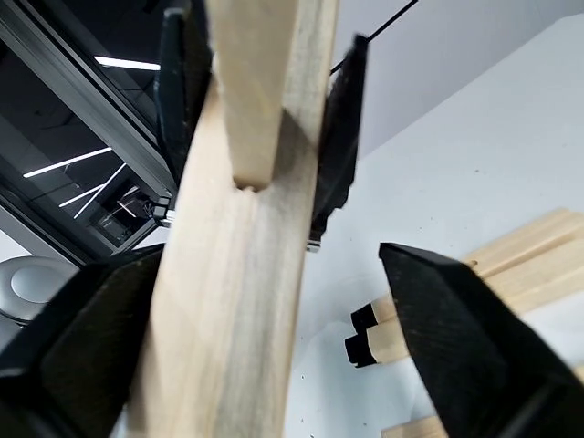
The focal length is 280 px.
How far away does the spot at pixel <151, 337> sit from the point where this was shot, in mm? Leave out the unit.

71

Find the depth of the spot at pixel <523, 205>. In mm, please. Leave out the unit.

313

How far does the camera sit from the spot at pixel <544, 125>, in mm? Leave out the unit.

386

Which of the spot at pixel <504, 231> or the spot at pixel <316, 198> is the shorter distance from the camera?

spot at pixel <316, 198>

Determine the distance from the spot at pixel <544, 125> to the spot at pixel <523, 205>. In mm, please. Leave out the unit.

170

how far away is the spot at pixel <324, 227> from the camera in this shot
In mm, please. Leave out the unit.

111

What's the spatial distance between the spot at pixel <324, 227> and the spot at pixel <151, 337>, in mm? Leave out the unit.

70

